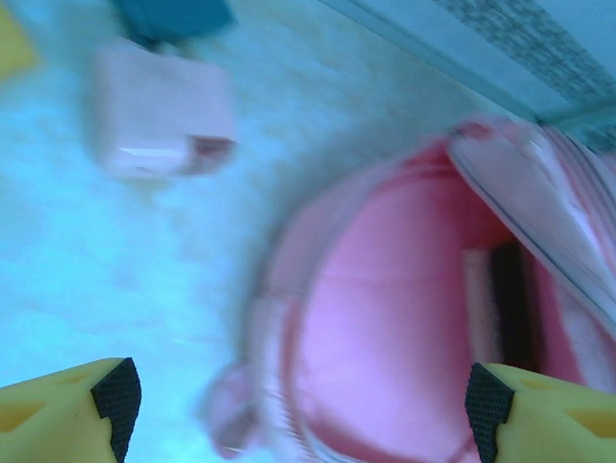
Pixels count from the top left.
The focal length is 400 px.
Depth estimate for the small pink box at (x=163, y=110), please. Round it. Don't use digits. Nine inches
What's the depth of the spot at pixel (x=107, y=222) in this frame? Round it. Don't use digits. Ten inches
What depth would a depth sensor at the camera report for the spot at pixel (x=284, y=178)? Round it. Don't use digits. Thirteen inches
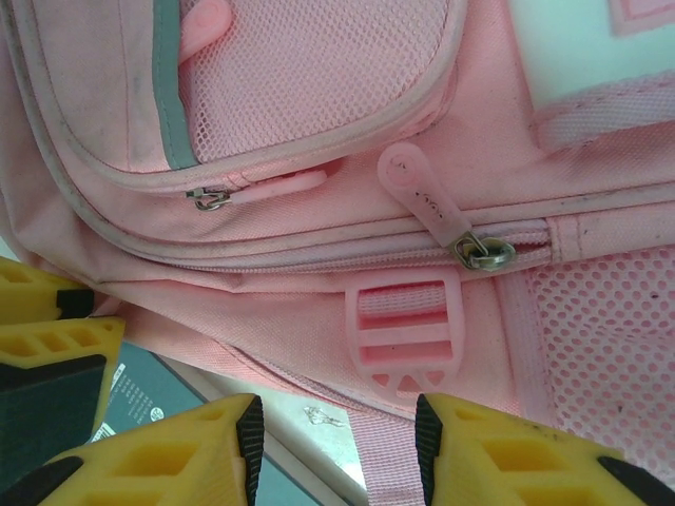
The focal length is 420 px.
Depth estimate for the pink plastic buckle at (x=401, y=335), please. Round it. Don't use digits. Five inches
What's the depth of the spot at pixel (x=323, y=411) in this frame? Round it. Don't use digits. Seven inches
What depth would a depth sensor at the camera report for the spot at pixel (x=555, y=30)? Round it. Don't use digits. Four inches
